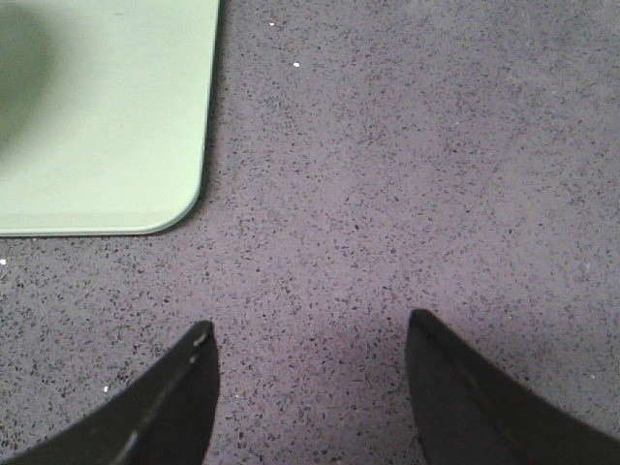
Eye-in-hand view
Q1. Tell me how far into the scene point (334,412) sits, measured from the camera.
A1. 25.0 cm

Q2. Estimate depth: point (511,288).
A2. 27.9 cm

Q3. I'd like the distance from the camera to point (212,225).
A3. 30.1 cm

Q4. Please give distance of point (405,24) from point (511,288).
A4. 22.4 cm

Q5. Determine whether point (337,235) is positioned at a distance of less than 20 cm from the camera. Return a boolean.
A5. false

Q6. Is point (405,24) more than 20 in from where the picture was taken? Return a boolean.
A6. false

